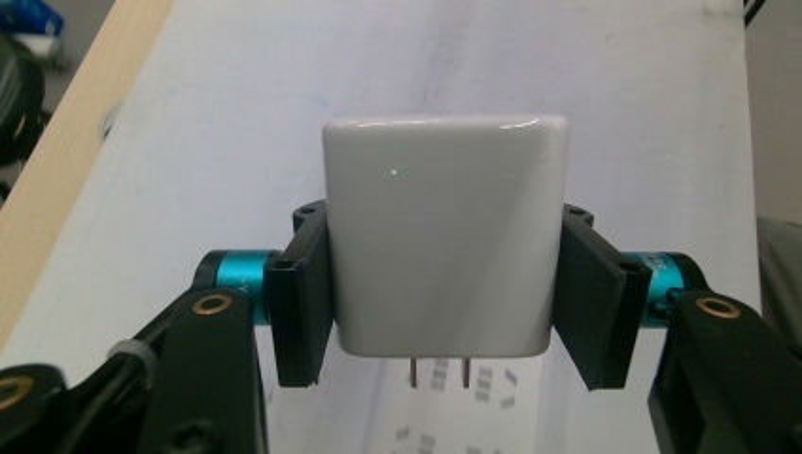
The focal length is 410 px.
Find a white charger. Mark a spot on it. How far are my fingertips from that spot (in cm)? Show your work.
Where the fingertips would meet: pixel (436, 254), depth: about 11.4 cm
White charger: pixel (443, 184), depth: about 8.2 cm
Ahead = object depth - fingertip depth = 8.2 - 11.4 = -3.2 cm
Right of the fingertips: about -0.1 cm
Down from the fingertips: about -1.6 cm
Distance = sqrt(ahead^2 + right^2 + down^2) = sqrt((-3.2)^2 + (-0.1)^2 + (-1.6)^2) = 3.6 cm
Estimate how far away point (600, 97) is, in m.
0.308
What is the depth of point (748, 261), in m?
0.258
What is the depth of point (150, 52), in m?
0.377
